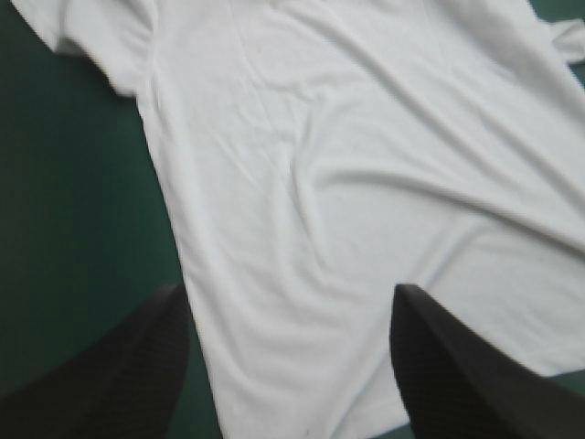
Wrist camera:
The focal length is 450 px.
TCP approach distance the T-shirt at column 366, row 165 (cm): 34.3
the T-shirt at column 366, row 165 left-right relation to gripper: right
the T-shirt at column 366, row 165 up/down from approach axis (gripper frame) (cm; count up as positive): -6.2
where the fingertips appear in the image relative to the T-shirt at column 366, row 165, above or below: below
